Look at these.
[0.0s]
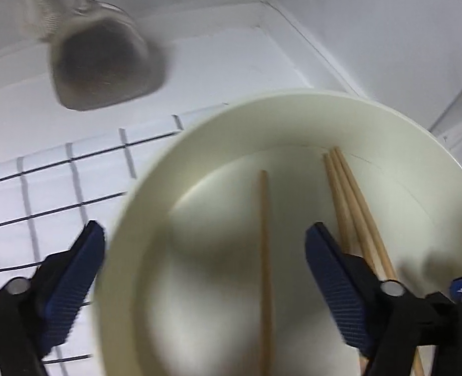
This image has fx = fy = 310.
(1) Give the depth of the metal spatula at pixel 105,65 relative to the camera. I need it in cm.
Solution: About 23.4 cm
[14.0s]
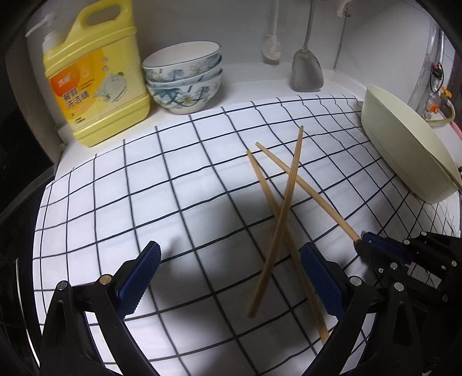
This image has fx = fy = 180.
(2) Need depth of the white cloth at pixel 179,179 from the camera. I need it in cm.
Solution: About 17.6 cm
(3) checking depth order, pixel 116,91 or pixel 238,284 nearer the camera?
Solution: Pixel 238,284
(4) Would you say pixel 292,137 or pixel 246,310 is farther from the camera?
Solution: Pixel 292,137
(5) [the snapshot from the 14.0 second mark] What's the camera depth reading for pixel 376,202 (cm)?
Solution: About 16.6 cm
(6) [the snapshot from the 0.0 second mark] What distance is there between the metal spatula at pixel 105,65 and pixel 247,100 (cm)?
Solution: About 13.4 cm
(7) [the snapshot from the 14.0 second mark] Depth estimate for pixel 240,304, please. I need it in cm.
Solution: About 11.4 cm
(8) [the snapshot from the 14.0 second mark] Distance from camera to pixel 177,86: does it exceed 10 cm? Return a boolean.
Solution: True
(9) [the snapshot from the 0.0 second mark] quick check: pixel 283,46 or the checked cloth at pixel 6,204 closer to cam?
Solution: The checked cloth at pixel 6,204
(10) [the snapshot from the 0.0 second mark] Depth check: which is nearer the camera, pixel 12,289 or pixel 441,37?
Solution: Pixel 12,289
